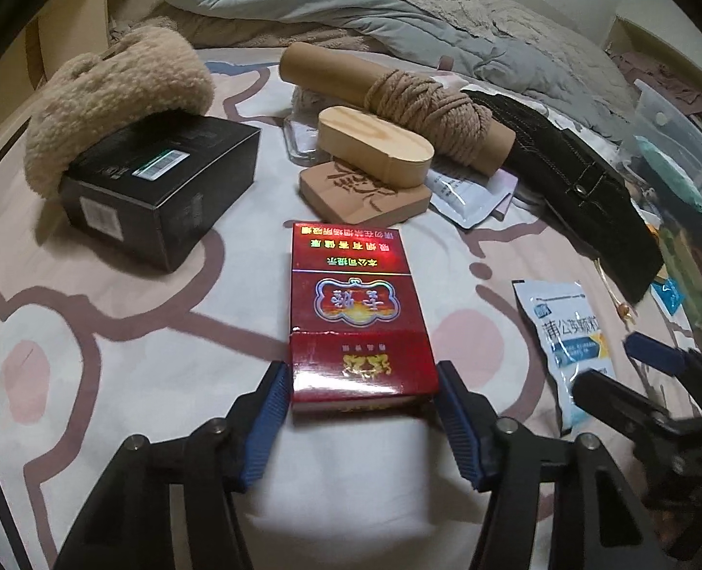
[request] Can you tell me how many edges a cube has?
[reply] Twelve edges.
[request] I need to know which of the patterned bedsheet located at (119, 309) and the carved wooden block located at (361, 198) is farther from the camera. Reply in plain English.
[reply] I'd go with the carved wooden block.
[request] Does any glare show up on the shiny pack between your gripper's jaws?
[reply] Yes, light reflects brightly off the upper part of its glossy surface.
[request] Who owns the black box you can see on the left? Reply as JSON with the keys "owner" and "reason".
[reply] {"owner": null, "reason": "The photo can't show who owns the black box."}
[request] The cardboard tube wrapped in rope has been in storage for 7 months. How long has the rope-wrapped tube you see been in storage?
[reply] It has been in storage for 7 months.
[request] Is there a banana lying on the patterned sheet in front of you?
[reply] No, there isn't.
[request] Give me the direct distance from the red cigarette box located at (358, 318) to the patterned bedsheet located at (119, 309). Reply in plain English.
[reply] 11.6 cm
